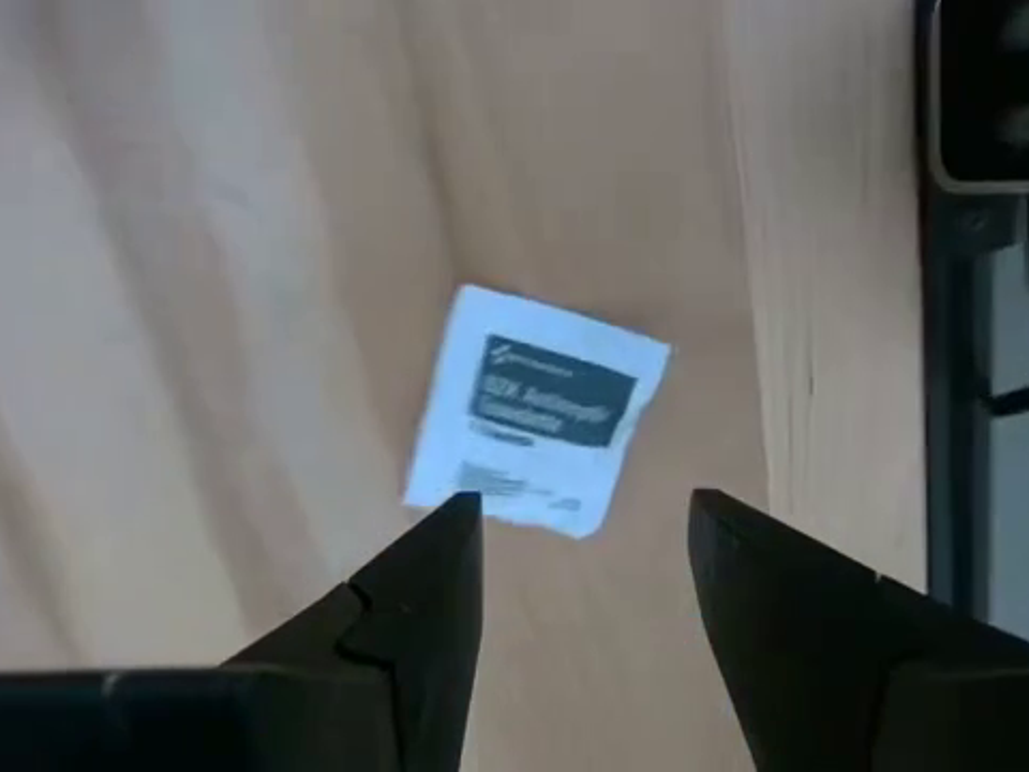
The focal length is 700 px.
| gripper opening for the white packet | 5.0 cm |
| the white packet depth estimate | 16.5 cm |
